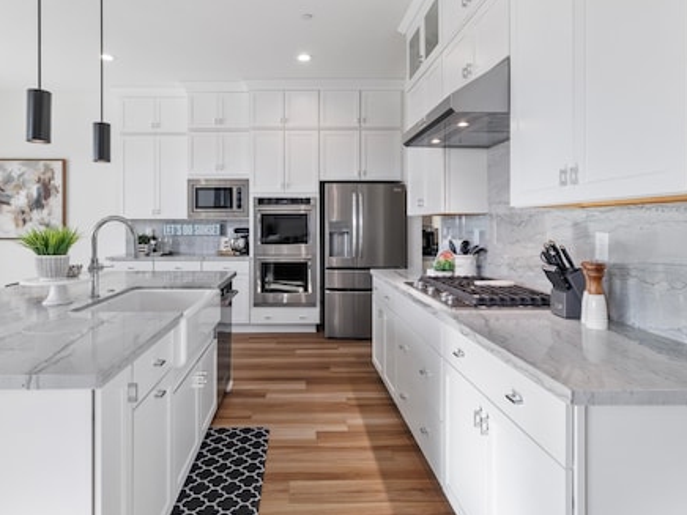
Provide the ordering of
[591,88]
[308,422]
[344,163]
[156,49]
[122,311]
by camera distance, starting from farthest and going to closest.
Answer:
[344,163]
[156,49]
[308,422]
[122,311]
[591,88]

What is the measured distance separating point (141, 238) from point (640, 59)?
5.09 meters

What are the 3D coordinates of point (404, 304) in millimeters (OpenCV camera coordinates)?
(344, 268, 2630)

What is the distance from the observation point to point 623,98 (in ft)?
4.00

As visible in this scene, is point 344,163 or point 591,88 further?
point 344,163

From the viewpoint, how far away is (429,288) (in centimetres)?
246

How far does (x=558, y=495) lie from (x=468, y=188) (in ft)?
6.72

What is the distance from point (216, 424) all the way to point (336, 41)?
3.17 metres

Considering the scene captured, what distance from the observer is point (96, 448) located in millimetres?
1083

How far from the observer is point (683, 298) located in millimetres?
1473

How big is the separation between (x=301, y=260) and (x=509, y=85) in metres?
3.30

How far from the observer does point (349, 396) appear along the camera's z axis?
128 inches

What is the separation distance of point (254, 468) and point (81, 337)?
51.0 inches

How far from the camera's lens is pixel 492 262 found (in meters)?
2.81

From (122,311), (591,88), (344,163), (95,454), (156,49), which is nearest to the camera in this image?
(95,454)

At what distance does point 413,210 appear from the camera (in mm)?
3564

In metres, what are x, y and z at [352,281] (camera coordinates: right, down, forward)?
(0.07, 0.24, 4.77)

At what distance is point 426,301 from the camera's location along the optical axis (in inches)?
86.7

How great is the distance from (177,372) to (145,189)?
3.76 m

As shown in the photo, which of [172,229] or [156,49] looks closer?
[156,49]

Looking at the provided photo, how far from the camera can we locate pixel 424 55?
2947mm

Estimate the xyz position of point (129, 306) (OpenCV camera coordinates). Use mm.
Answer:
(-1110, 248, 2207)
